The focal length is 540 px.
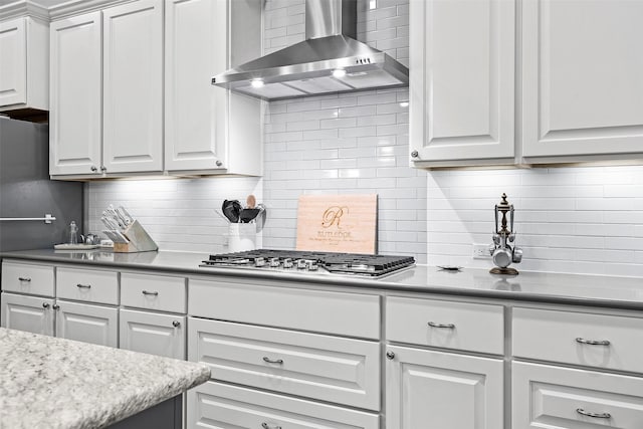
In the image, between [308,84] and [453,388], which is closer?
[453,388]

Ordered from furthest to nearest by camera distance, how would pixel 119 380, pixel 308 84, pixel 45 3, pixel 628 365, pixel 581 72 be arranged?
pixel 45 3 → pixel 308 84 → pixel 581 72 → pixel 628 365 → pixel 119 380

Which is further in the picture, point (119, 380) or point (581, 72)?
point (581, 72)

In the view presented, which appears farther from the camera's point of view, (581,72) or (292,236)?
(292,236)

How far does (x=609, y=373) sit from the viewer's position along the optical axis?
5.88 ft

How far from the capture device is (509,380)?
1.95 metres

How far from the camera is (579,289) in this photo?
196cm

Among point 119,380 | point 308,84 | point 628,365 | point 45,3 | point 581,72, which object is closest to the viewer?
point 119,380

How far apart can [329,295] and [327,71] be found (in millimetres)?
1055

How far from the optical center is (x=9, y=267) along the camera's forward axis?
3338 mm

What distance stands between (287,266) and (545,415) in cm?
121

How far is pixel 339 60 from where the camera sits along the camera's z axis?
2463 mm

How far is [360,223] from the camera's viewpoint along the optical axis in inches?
116

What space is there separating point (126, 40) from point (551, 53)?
249 centimetres

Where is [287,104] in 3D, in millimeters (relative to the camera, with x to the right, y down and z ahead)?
(-201, -653, 3201)

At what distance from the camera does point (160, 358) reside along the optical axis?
1063 mm

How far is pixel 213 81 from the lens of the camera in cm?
282

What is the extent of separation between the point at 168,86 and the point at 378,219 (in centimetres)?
148

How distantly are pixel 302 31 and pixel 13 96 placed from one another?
6.89 ft

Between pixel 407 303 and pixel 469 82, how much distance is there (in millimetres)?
1004

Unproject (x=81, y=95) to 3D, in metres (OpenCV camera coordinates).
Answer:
(-1.58, -0.78, 3.54)

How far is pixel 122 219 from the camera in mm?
3525

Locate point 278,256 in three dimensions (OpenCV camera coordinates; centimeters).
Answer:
(-22, 21, 271)
